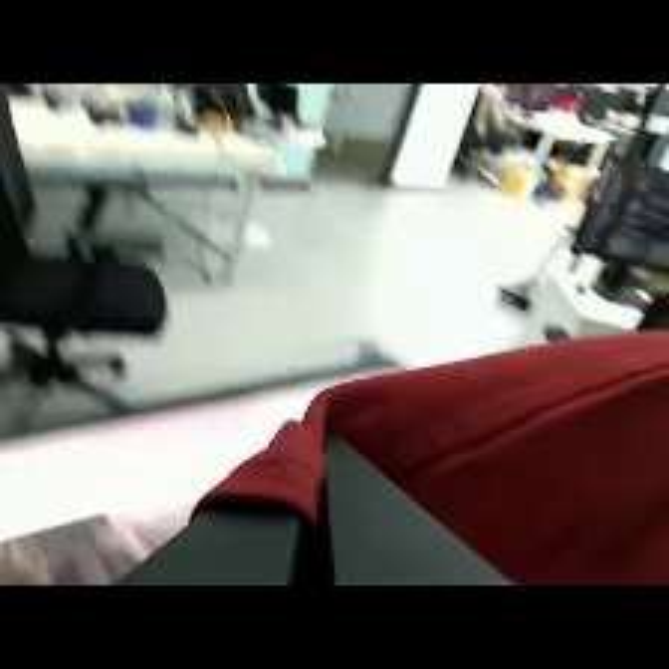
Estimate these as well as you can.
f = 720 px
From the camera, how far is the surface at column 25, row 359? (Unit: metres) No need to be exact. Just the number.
1.72
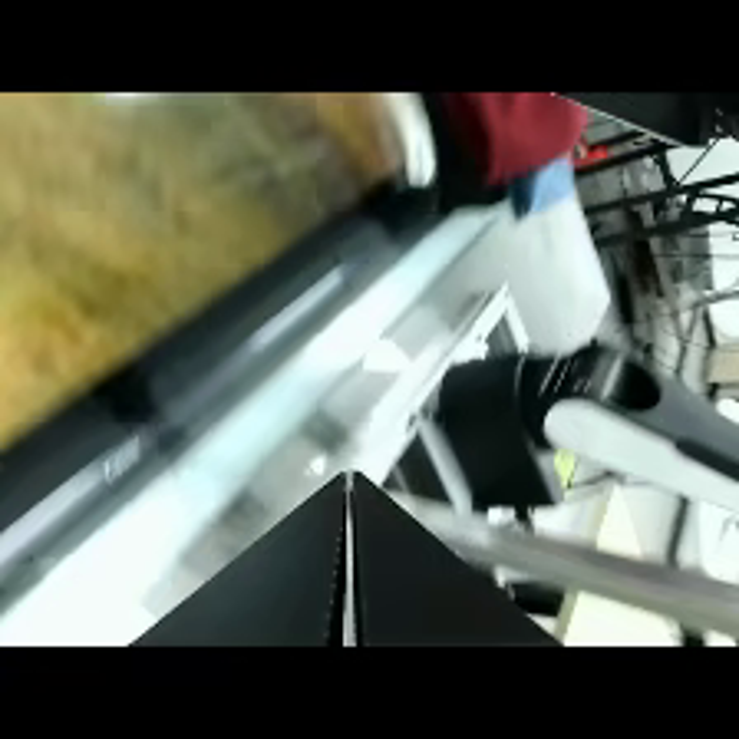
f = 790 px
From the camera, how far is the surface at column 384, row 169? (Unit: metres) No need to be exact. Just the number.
0.72
